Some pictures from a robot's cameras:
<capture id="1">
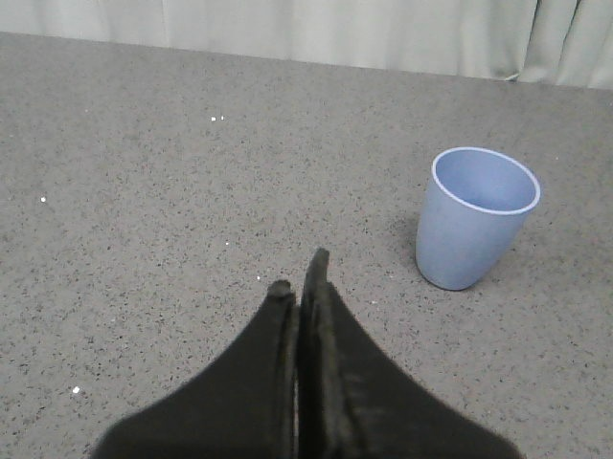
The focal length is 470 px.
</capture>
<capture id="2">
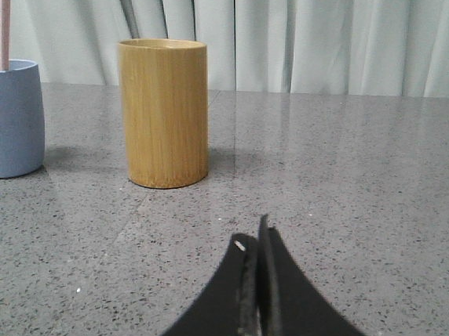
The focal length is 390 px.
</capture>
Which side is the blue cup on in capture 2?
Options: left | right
left
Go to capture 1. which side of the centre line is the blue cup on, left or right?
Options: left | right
right
